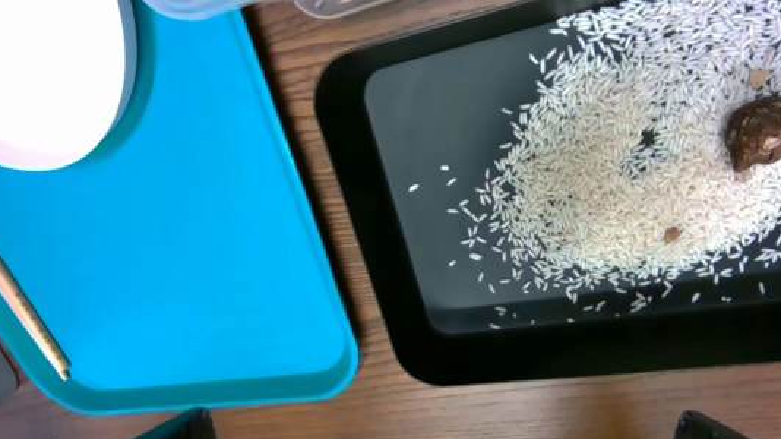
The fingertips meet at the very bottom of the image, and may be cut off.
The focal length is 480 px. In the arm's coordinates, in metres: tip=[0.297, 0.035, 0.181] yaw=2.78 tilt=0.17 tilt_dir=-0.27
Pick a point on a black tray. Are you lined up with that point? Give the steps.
Black tray: at (743, 331)
Spot straight below the gripper: (502, 181)
Offset right in the image ≈ 0.135 m
Offset up in the image ≈ -0.072 m
Image right, in the arm's axes = (cos(yaw), sin(yaw)) = (cos(2.78), sin(2.78)) = (-0.935, 0.354)
Image up, in the arm's axes = (-sin(yaw), cos(yaw)) = (-0.354, -0.935)
Move = offset right * image right + offset up * image up = 0.135 * (-0.935, 0.354) + (-0.072) * (-0.354, -0.935) = (-0.101, 0.115) m
Target = tip + move = (0.297, 0.035) + (-0.101, 0.115) = (0.196, 0.150) m
Distance to move = sqrt((-0.101)^2 + 0.115^2) = 0.153 m
Lined up (within 0.02 m)? 0.153 >= 0.02, so no
